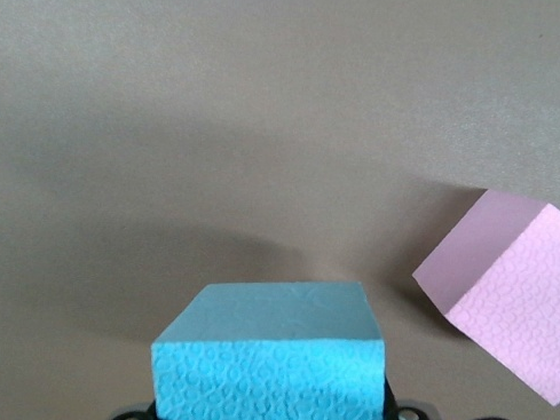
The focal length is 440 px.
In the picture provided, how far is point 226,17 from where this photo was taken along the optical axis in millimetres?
219

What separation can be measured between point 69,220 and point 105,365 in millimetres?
84

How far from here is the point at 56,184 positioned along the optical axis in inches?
9.47

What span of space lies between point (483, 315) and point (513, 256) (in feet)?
0.082

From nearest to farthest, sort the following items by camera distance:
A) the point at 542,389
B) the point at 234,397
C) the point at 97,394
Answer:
the point at 234,397, the point at 542,389, the point at 97,394

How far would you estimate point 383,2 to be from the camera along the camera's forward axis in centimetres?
21.0

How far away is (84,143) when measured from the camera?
0.236 metres

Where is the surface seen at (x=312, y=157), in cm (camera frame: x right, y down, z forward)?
(1.6, -2.7, 22.5)

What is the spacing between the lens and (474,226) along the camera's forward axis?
0.200 m

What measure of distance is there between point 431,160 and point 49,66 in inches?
7.84

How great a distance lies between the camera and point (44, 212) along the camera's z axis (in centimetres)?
24.4

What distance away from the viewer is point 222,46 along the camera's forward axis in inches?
8.71

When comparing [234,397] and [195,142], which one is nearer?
[234,397]

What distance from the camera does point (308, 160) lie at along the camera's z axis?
22.5 cm

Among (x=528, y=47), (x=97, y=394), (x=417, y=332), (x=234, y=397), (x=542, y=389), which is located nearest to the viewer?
(x=234, y=397)

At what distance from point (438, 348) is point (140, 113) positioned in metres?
0.199

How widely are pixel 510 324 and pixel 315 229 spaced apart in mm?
102

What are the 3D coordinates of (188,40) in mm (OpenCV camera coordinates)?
(-45, -84, 223)

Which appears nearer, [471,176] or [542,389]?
[542,389]

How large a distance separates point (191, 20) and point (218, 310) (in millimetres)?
151

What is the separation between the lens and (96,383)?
0.255 meters

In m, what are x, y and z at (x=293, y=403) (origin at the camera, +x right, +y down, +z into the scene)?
(0.003, 0.048, 0.110)

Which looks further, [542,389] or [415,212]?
[415,212]
